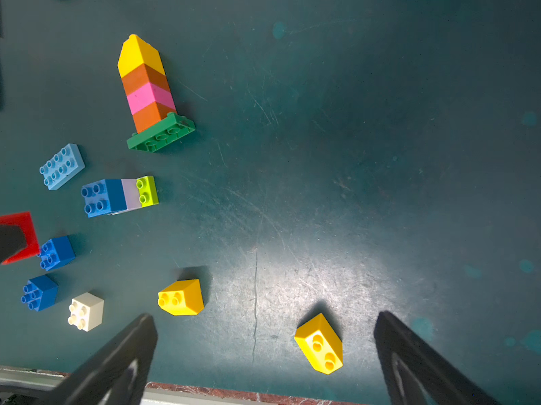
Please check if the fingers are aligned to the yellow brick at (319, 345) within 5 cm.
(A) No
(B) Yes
(A) No
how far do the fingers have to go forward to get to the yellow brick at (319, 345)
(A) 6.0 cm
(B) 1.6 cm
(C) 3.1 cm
(A) 6.0 cm
